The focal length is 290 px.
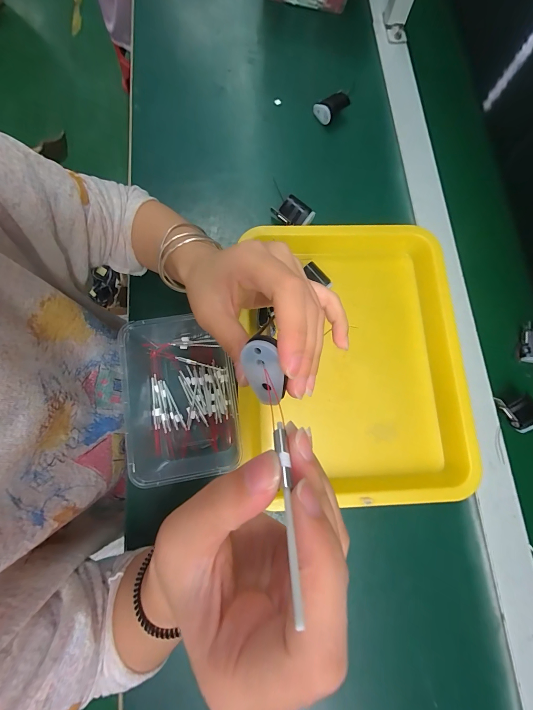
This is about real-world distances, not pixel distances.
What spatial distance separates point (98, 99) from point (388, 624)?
2224 mm

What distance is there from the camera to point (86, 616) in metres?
0.201

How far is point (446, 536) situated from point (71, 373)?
0.433 meters

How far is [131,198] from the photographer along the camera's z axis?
0.293m

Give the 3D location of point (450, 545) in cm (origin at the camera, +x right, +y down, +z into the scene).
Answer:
(20.6, 21.2, 32.4)

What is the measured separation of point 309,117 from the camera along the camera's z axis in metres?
0.441

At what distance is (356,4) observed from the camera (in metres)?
0.470

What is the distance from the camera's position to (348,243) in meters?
0.371

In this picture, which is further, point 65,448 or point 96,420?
point 96,420

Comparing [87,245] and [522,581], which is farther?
[522,581]

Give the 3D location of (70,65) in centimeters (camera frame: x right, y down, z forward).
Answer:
(-98.3, -144.9, 145.4)

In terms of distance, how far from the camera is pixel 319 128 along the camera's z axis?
44.2cm

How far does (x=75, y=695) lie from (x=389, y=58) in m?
0.834

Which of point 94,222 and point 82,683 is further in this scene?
point 94,222

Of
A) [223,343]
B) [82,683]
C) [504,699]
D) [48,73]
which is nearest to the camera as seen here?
[223,343]

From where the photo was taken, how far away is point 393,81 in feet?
1.554

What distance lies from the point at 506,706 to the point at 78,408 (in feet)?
1.670

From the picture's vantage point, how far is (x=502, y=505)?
33.3 cm

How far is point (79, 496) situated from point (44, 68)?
2.149 meters

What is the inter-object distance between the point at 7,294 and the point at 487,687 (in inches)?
22.24

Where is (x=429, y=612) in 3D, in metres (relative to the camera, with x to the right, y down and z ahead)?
(0.172, 0.271, 0.305)

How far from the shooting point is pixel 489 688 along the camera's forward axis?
28.8 cm

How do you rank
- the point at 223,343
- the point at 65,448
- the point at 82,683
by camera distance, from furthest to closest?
1. the point at 65,448
2. the point at 82,683
3. the point at 223,343
